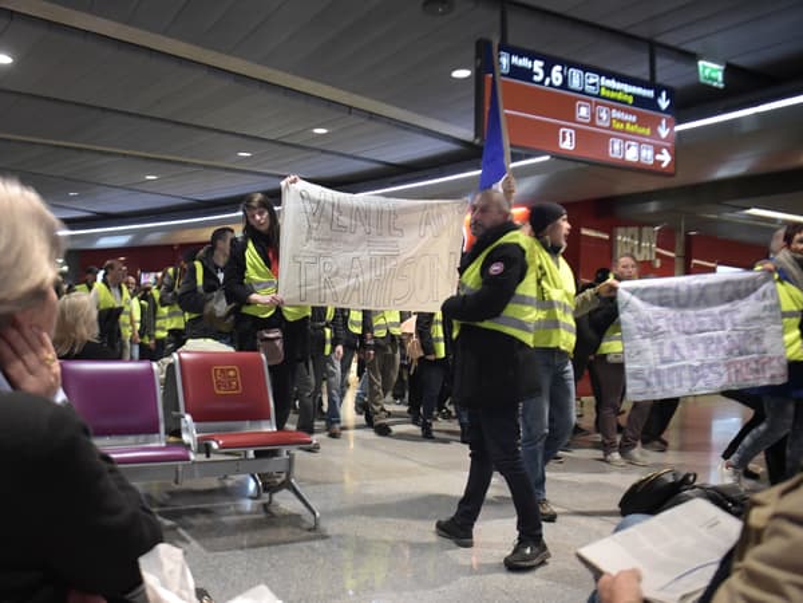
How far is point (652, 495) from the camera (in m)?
1.92
